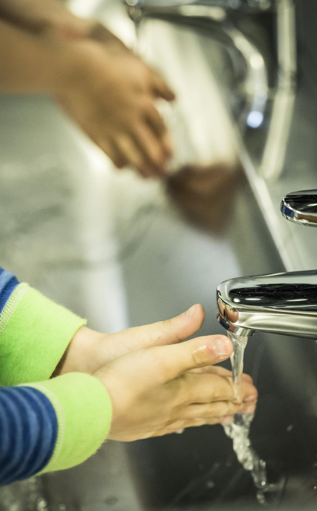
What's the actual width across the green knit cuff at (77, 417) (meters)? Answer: about 0.065 meters
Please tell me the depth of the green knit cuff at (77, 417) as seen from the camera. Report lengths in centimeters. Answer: about 50.3 centimeters
